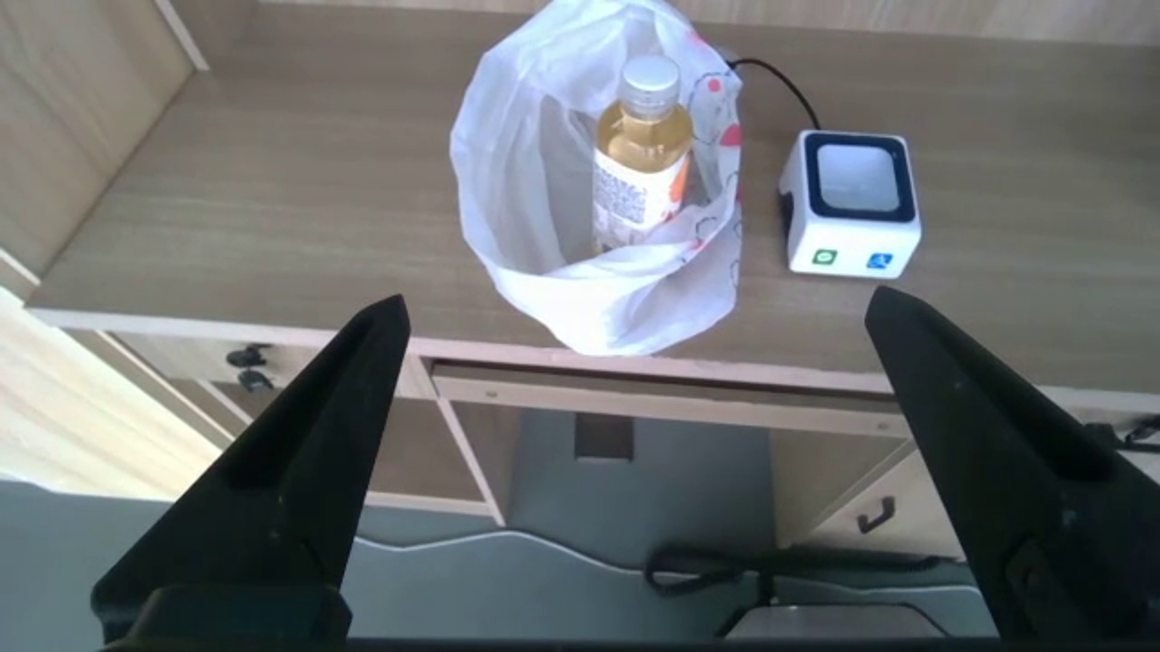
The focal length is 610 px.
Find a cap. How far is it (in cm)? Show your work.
Location: (649, 78)
Endpoints: (648, 57), (648, 116)
Size in the image = 116 - 57 = 59 px
Actual size ≈ 3.9 cm
Distance = focal length * actual size / size in the image = 610 * 3.9 / 59 = 40.3 cm
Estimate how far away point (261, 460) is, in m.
0.086
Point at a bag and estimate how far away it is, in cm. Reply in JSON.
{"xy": [622, 301], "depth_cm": 43.2}
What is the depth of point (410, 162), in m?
0.589
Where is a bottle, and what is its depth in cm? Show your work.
Location: (646, 125)
Endpoints: (595, 152), (687, 158)
Size in the image = sqrt((687 - 595)^2 + (158 - 152)^2) = 92 px
Actual size ≈ 6.4 cm
Distance = focal length * actual size / size in the image = 610 * 6.4 / 92 = 42.4 cm
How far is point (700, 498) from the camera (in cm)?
111.9
